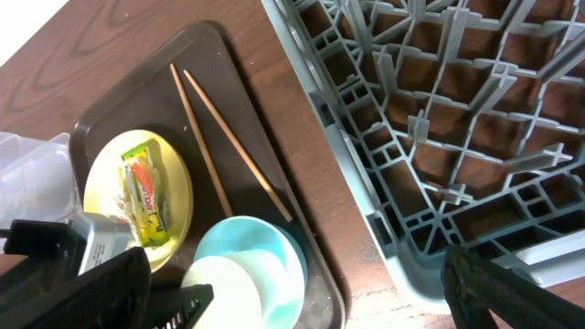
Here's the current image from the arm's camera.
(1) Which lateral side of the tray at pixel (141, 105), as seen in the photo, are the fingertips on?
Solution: right
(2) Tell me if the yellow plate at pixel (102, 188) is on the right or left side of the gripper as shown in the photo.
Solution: left
